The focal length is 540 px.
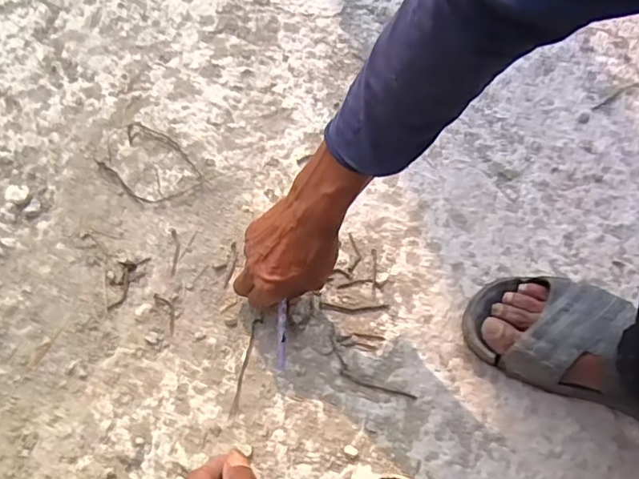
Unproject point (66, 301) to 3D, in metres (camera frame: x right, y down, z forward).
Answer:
(-0.252, 0.062, 0.532)

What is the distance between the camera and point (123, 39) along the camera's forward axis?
674 mm

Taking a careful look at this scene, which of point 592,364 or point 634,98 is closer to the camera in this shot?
point 592,364

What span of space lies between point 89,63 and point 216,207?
26.3 centimetres

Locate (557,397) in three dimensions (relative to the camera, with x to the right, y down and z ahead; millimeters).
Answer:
(227, 151, 516)

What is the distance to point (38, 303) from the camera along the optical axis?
0.528 meters

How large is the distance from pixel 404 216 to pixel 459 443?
0.236 metres

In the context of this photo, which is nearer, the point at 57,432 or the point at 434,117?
the point at 434,117

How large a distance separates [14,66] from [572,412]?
0.730 metres

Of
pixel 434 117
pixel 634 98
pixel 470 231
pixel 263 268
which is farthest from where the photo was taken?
pixel 634 98

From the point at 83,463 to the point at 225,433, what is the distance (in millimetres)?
126

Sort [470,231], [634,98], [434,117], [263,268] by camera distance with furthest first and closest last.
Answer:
1. [634,98]
2. [470,231]
3. [263,268]
4. [434,117]

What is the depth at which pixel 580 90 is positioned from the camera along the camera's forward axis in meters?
0.695

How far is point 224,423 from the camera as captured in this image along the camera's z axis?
0.483 m

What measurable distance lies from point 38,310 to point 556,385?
50.2cm

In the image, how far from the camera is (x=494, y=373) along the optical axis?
0.521 meters

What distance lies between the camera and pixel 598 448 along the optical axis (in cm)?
50.3

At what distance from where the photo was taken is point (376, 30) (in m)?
0.709

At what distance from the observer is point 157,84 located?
2.110 feet

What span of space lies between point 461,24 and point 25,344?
0.473 meters

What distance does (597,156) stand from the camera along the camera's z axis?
2.132ft

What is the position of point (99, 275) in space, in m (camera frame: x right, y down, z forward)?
(-0.225, 0.037, 0.547)

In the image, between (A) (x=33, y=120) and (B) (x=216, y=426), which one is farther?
(A) (x=33, y=120)
